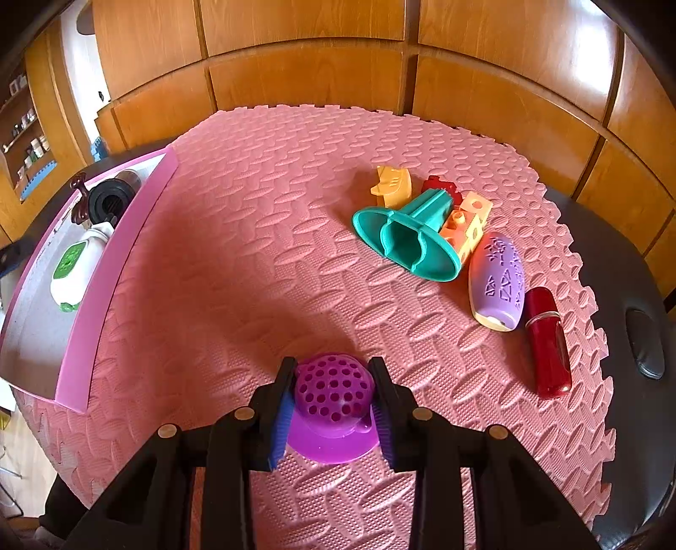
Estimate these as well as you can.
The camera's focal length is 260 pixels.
> Tell me how far it is between the spot at (281, 134) and the purple perforated dome toy at (334, 391). Reply in plain English.
Close to 12.6in.
> Identify the one closer to the camera: the purple perforated dome toy at (334, 391) or the spot at (331, 252). Reply in plain English.
The nearer one is the purple perforated dome toy at (334, 391).
> Depth-wise, the spot at (281, 134) or the spot at (476, 231): which comes first? Reply in plain English.
It looks like the spot at (476, 231) is nearer.
> What's the camera depth reading for the spot at (403, 193)? Reply in plain English.
Depth: 6.7in.
> what is distance of the spot at (298, 330) to the camera
Reply in plain English.
That's 5.6in.
> how far away is the spot at (475, 245) from the camera in this shot
Reply in plain English.
Around 5.8in.
